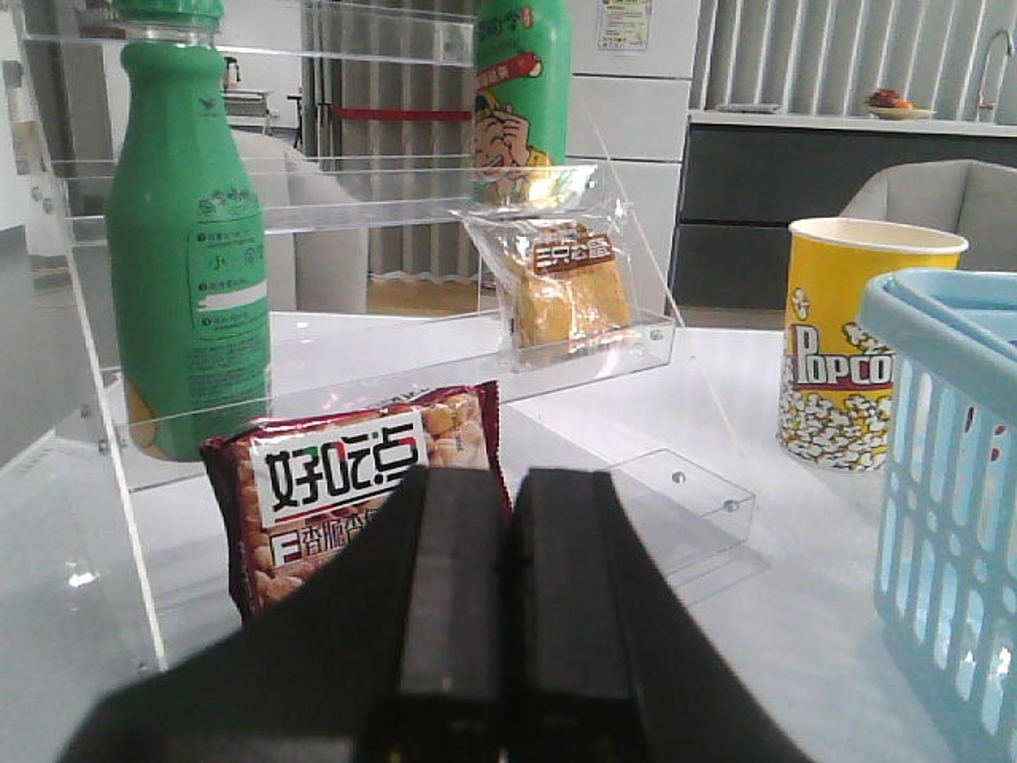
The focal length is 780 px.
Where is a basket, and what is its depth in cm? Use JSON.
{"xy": [952, 511], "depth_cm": 33.9}
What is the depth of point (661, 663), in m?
0.074
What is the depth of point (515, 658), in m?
0.075
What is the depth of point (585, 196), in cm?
54.0
